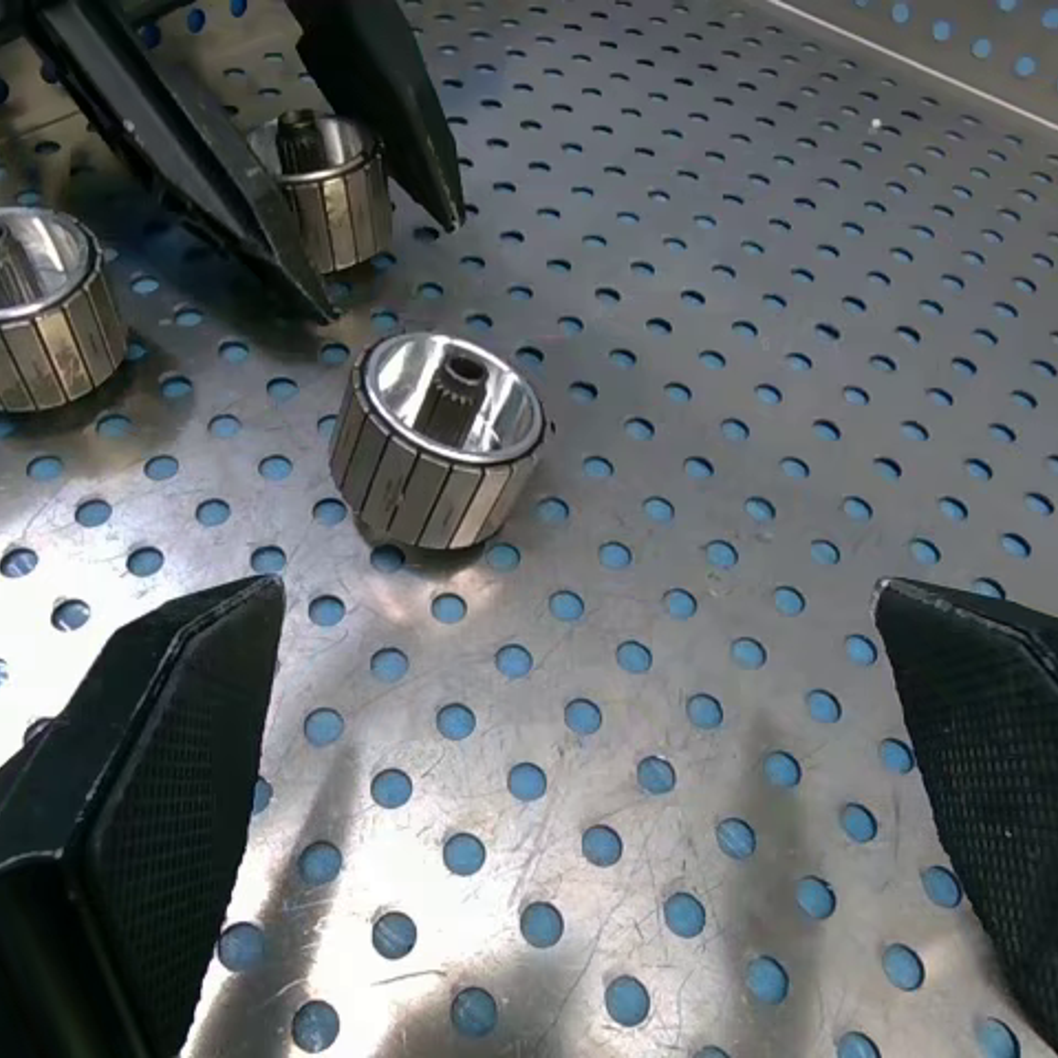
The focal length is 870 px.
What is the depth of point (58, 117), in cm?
22.4
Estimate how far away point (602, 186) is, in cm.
23.6
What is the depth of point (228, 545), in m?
0.158
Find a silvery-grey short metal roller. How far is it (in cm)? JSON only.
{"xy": [437, 441], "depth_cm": 14.1}
